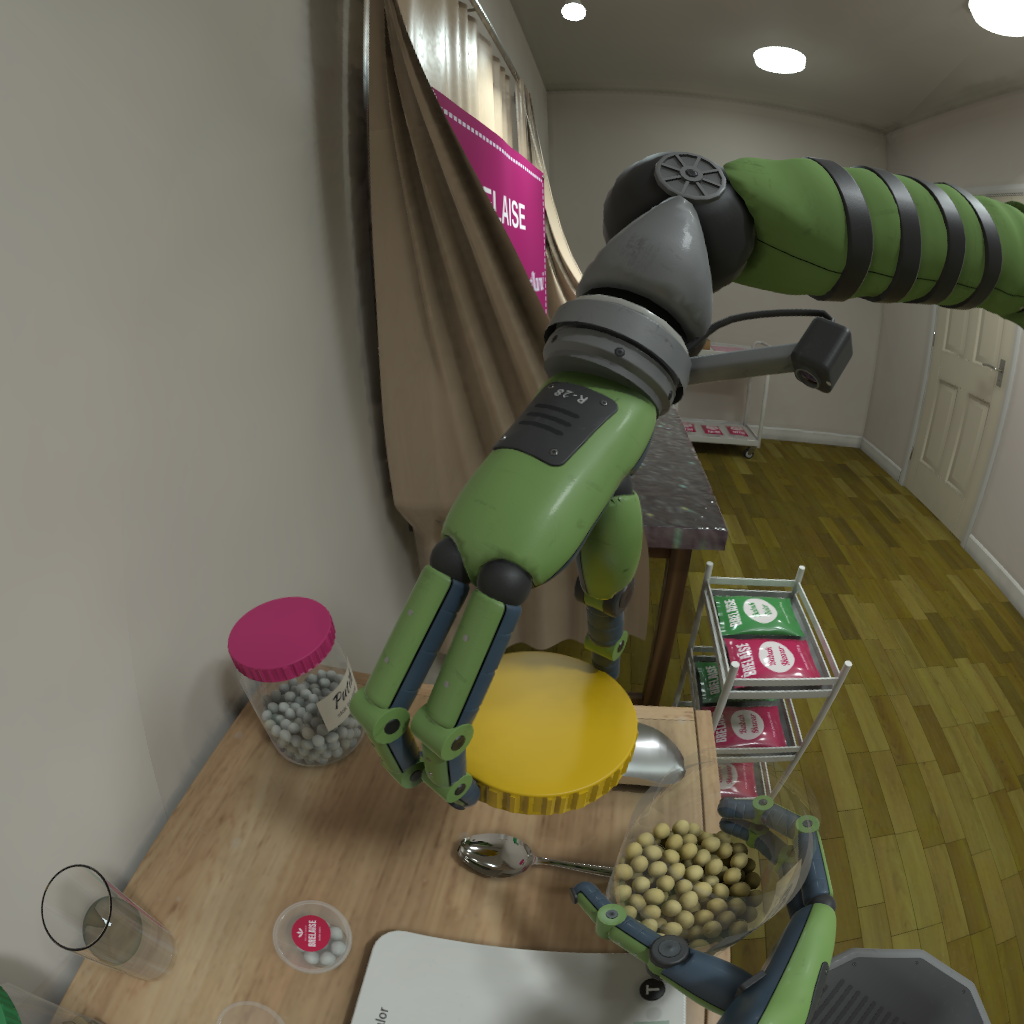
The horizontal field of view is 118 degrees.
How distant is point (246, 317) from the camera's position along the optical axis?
465 millimetres

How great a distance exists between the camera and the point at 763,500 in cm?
260.6

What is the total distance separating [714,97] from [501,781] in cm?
401.8

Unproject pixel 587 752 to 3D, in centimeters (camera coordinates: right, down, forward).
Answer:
(3.4, 10.7, 20.2)

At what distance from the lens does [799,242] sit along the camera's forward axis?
0.18m

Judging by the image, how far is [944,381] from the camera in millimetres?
2190

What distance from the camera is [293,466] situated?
0.59 metres

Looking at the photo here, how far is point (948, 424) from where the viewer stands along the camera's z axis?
219.0 cm

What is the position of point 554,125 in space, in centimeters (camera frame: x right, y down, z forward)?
(29.9, -272.0, 275.2)

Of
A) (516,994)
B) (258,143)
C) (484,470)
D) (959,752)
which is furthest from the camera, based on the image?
(959,752)

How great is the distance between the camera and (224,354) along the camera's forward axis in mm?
440

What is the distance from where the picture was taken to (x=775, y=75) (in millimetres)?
1849

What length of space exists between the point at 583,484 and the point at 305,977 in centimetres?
39.7

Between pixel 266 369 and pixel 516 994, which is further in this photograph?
pixel 266 369

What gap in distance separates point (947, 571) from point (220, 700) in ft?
9.55

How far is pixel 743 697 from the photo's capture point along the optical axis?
822 mm

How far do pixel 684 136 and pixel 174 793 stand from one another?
13.075 ft

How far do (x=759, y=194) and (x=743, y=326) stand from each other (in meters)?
3.62

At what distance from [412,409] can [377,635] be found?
1.353ft

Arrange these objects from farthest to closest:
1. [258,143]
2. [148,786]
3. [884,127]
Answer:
[884,127] > [258,143] > [148,786]

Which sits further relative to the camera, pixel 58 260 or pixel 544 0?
pixel 544 0

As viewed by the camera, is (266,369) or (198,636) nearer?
(198,636)

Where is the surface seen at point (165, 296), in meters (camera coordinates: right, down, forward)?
(-0.315, -0.196, 0.345)
